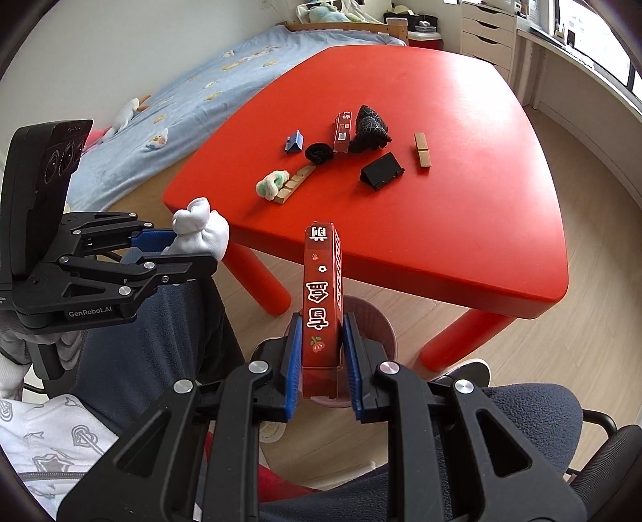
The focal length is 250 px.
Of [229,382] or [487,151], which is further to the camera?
[487,151]

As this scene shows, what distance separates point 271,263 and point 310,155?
0.57 m

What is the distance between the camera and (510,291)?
15.5 cm

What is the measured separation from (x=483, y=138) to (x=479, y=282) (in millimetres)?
212

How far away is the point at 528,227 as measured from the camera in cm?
17.4

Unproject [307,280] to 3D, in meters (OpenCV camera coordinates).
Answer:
(-0.007, 0.010, 0.128)

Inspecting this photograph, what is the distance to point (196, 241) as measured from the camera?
148 millimetres

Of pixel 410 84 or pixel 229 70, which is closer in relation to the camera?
pixel 410 84

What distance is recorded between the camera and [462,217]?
7.67 inches

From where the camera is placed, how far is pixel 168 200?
0.983 ft

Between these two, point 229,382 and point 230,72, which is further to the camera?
point 230,72

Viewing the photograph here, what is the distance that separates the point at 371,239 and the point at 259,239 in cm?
11.3

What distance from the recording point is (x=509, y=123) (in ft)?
0.83

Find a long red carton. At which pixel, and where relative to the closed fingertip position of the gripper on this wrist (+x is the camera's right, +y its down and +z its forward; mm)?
[323,297], offset (1, -18, -7)

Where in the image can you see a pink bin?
(373, 321)

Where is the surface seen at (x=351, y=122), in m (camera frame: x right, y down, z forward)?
(0.042, -0.186, 0.294)

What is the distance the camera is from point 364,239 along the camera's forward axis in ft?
0.67

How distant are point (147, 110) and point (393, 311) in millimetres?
1614

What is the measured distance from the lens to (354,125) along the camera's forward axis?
0.29 m
